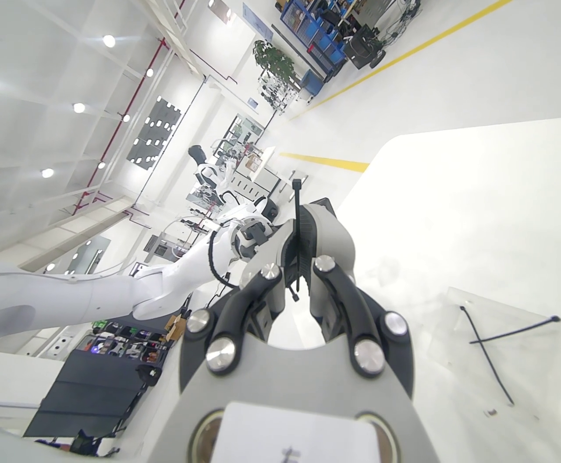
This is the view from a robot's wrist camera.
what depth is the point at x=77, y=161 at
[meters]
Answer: About 4.919 meters.
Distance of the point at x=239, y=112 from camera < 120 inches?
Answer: No.
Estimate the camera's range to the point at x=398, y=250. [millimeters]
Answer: It's 382 millimeters away.
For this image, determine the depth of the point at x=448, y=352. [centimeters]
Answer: Estimated at 25.3 centimeters.
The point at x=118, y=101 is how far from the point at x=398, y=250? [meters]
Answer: About 7.490 meters.
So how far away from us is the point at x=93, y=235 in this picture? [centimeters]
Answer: I'd say 520.6 centimeters.
